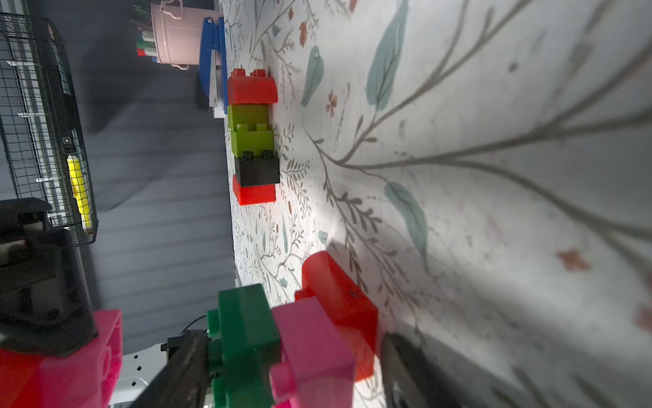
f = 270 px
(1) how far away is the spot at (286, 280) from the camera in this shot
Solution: 22.8 centimetres
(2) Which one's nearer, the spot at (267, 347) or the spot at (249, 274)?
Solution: the spot at (267, 347)
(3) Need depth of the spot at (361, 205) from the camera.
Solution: 10.9 centimetres
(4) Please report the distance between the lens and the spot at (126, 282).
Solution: 64.5 centimetres
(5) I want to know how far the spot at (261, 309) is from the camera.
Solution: 10.1 centimetres
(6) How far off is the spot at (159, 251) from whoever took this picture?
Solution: 65.8 centimetres
